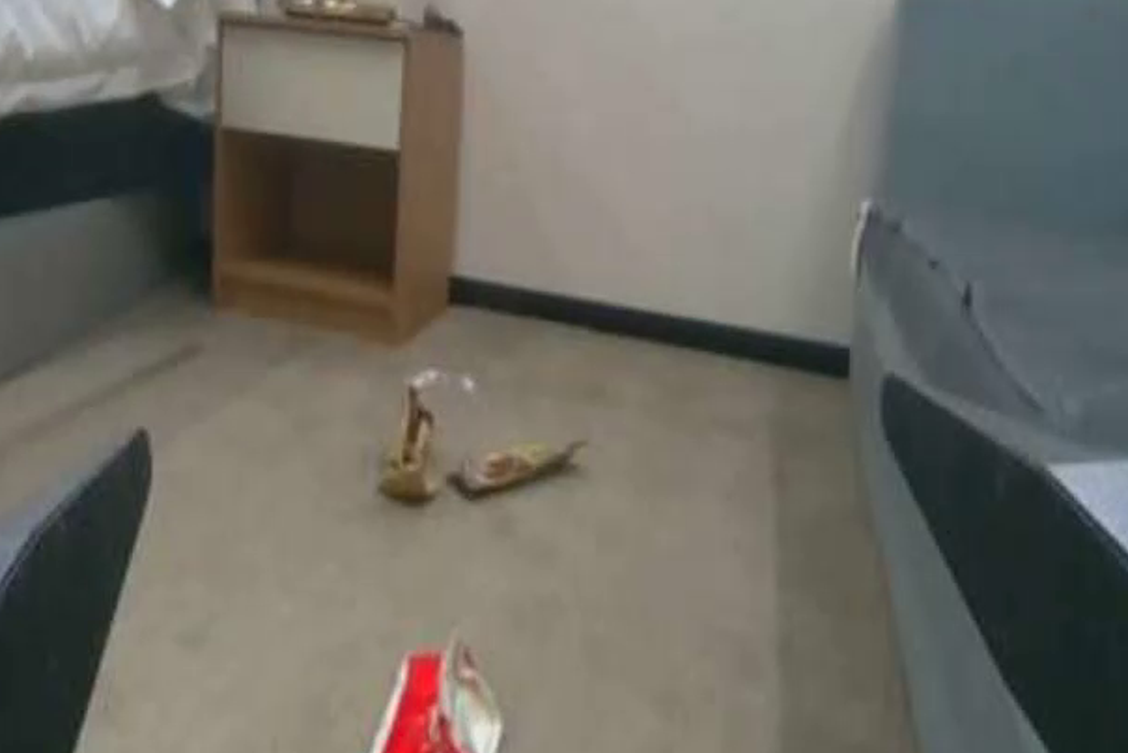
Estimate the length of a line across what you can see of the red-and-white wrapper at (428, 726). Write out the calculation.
Real size ≈ 9.7 cm
Endpoints: (385, 712), (497, 748)
Size in the image = √((497 - 385)² + (748 - 712)²) = 118 px
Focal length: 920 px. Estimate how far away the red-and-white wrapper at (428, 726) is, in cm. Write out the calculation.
Distance from the camera = focal length · real size / size in the image = 920 · 9.7 / 118 = 75.6 cm
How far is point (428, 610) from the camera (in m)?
0.955
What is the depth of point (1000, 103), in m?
1.480
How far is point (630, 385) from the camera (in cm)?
164.7
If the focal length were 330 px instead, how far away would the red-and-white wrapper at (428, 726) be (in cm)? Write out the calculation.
Distance from the camera = focal length · real size / size in the image = 330 · 9.7 / 118 = 27.1 cm
